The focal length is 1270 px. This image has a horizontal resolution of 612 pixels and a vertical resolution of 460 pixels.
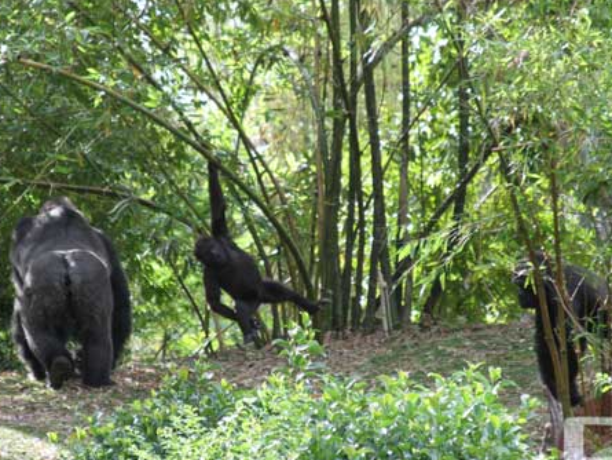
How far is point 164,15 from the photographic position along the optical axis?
853 cm

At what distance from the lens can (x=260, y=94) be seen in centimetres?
1005

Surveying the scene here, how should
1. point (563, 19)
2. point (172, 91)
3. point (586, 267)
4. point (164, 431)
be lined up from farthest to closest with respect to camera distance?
point (172, 91) → point (586, 267) → point (563, 19) → point (164, 431)

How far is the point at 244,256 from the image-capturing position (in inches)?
318

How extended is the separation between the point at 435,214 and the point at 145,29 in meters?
2.24

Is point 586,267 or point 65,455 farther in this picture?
point 586,267

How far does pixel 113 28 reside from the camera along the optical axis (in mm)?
8009

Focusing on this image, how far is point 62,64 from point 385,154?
3947 millimetres

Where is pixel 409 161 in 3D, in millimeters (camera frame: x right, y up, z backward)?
(775, 512, -9553)

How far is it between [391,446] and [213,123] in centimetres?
676

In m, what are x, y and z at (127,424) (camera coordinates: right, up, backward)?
(-0.66, -0.71, -4.63)

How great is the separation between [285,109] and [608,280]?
13.9ft

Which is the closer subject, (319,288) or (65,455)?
(65,455)

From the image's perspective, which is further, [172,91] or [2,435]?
[172,91]

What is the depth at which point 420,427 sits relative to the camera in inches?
161

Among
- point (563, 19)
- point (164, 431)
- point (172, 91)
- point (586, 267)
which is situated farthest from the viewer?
point (172, 91)

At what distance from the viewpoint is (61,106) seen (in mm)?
7838

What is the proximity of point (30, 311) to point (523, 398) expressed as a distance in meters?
3.68

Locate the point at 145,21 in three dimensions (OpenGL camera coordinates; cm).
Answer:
(-114, 148, -898)

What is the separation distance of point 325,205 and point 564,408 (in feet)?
12.1

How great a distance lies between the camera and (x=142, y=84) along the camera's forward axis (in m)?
7.71

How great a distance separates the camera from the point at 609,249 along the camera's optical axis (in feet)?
16.7

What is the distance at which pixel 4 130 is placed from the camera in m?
8.09
